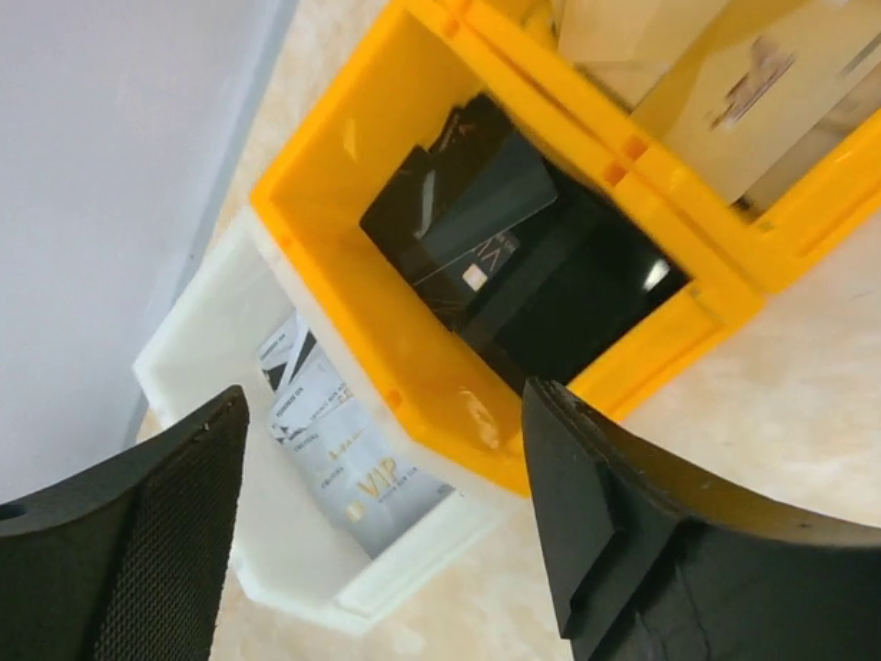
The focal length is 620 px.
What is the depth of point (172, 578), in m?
0.095
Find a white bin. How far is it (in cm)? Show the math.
Pixel: (310, 575)
Endpoints: (168, 315), (420, 586)
Apparent span = sqrt((420 - 168)^2 + (586 - 315)^2) = 370 px
True span: about 18.5 cm
Depth = focal length * true span / apparent span = 620 * 18.5 / 370 = 31.0 cm
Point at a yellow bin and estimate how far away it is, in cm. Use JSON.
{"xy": [423, 65], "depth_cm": 27.2}
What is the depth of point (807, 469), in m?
0.229
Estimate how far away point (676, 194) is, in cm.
18.8
